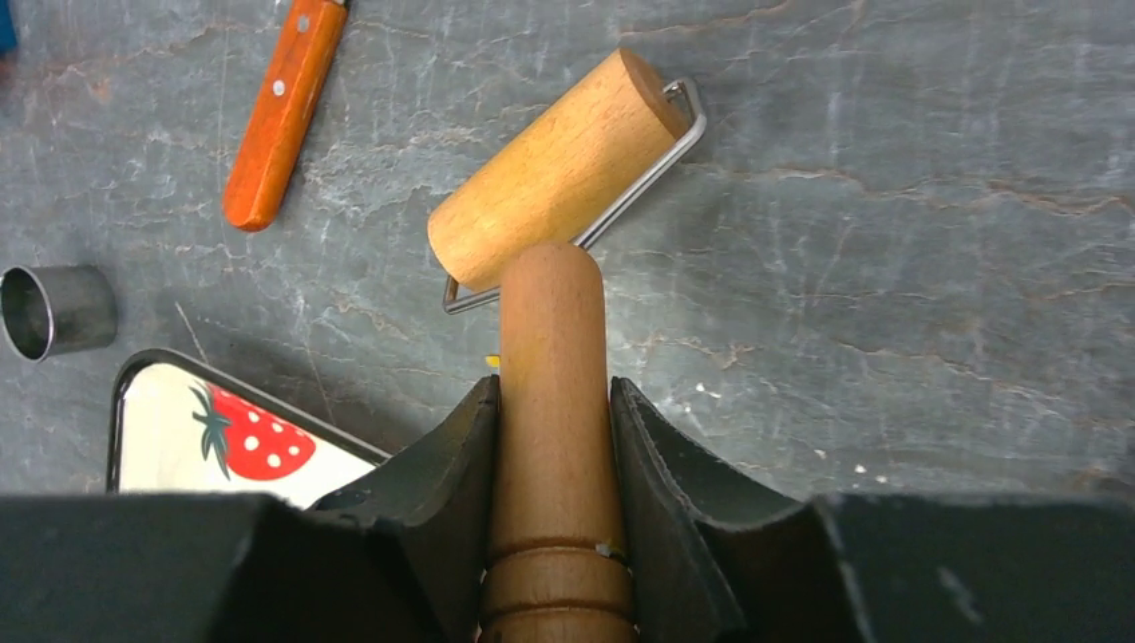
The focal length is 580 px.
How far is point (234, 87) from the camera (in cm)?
29.5
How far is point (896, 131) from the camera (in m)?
0.182
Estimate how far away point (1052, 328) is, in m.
0.173
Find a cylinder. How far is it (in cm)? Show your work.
Pixel: (541, 190)
Endpoints: (450, 272), (662, 83)
Apparent size = sqrt((662 - 450)^2 + (272 - 83)^2) = 284 px
Real size ≈ 9.2 cm
Depth = focal length * real size / apparent size = 580 * 9.2 / 284 = 18.8 cm
